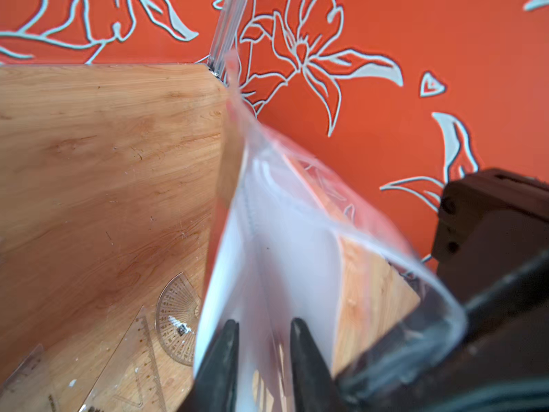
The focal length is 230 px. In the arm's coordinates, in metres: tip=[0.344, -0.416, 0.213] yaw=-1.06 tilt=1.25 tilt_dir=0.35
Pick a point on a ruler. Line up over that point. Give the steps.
Ruler: pixel (127, 389)
Going straight down, the gripper lands at: (173, 384)
Gap right in the image ~ -0.040 m
Gap up in the image ~ -0.005 m
Image right, in the arm's axes = (cos(yaw), sin(yaw)) = (cos(-1.06), sin(-1.06)) = (0.489, -0.872)
Image up, in the arm's axes = (-sin(yaw), cos(yaw)) = (0.872, 0.489)
Move = gap right * image right + gap up * image up = -0.040 * (0.489, -0.872) + (-0.005) * (0.872, 0.489) = (-0.024, 0.032) m
Goal = tip + move = (0.344, -0.416) + (-0.024, 0.032) = (0.320, -0.384) m
Distance to move = sqrt((-0.024)**2 + 0.032**2) = 0.040 m
Already lined up (within 0.02 m)? 0.040 >= 0.02, so no
